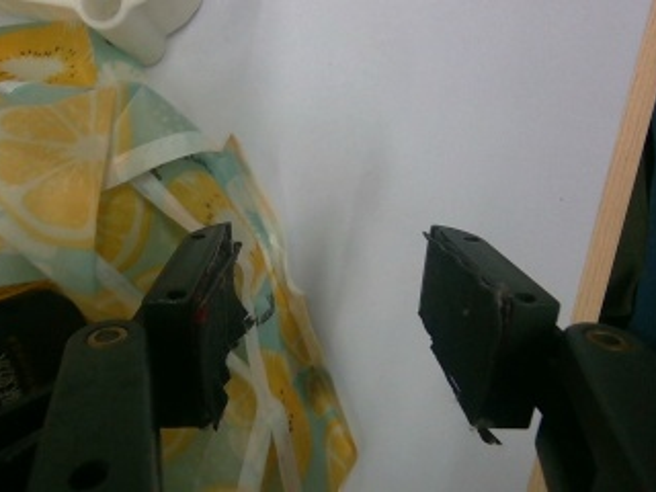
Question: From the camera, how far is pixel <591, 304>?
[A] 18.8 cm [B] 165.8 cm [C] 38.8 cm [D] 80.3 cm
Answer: A

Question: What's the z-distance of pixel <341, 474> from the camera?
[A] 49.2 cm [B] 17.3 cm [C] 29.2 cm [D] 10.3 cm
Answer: B

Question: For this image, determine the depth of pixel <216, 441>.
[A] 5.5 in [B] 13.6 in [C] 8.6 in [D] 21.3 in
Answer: A

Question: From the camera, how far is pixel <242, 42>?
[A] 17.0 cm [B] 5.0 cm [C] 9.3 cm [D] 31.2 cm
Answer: A

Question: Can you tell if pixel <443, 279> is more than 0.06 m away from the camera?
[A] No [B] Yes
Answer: B

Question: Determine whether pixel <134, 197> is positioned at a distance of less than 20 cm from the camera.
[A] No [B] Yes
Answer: B

